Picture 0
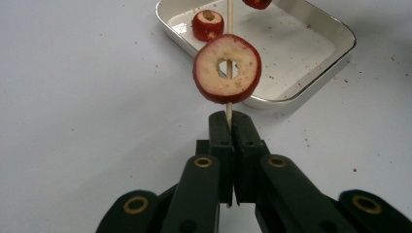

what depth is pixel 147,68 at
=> The z-distance from the camera to pixel 147,68 is 17 cm.
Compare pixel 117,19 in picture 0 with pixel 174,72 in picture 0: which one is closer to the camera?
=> The nearer to the camera, of pixel 117,19 in picture 0 and pixel 174,72 in picture 0, is pixel 174,72 in picture 0.
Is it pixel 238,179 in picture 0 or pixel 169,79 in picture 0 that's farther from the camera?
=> From the camera's viewpoint, the farther of pixel 238,179 in picture 0 and pixel 169,79 in picture 0 is pixel 169,79 in picture 0.
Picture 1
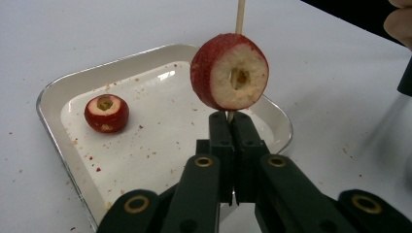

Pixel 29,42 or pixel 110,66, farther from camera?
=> Looking at pixel 29,42 and pixel 110,66, the one further back is pixel 29,42.
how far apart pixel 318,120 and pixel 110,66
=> The estimated distance from pixel 110,66 to pixel 318,120 is 20 cm.
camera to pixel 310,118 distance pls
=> Measured from the camera, pixel 310,118 is 20 cm away.
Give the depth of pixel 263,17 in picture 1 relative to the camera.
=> Measured from the camera, pixel 263,17 in picture 1 is 34 cm away.
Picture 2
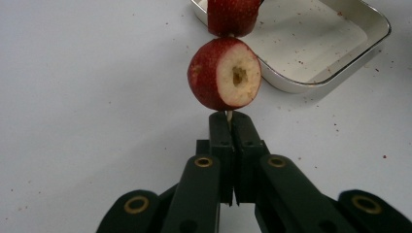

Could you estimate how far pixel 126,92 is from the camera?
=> The camera sees pixel 126,92 at a depth of 15 cm.
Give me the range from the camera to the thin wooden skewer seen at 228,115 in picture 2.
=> Measured from the camera, the thin wooden skewer seen at 228,115 in picture 2 is 10 cm away.
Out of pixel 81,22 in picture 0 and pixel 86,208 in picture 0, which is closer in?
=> Of the two, pixel 81,22 in picture 0 and pixel 86,208 in picture 0, the one nearest the camera is pixel 86,208 in picture 0.
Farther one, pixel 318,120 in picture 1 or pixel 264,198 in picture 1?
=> Comparing pixel 318,120 in picture 1 with pixel 264,198 in picture 1, the object at greater depth is pixel 318,120 in picture 1.
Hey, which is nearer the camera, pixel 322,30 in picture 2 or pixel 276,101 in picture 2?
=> Between pixel 276,101 in picture 2 and pixel 322,30 in picture 2, the nearer to the camera turns out to be pixel 276,101 in picture 2.
